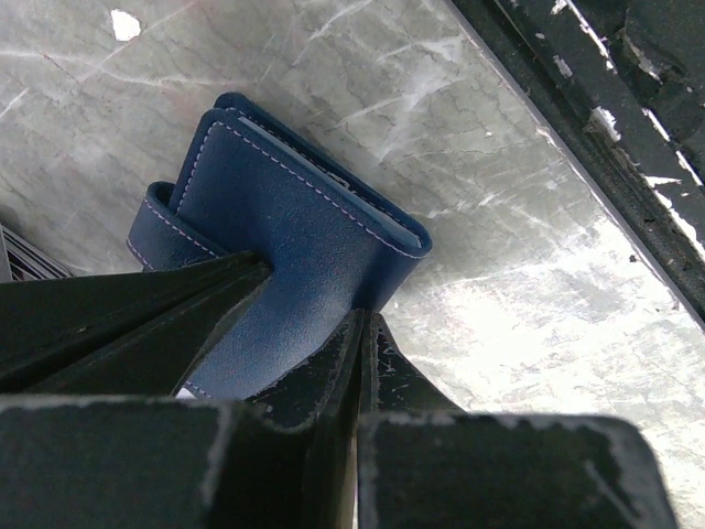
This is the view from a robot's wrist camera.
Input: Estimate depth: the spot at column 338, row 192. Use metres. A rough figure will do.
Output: 0.13
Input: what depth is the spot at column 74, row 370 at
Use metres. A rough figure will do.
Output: 0.11
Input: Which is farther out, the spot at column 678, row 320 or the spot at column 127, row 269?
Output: spot at column 127, row 269
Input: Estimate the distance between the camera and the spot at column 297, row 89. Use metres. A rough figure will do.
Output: 0.14
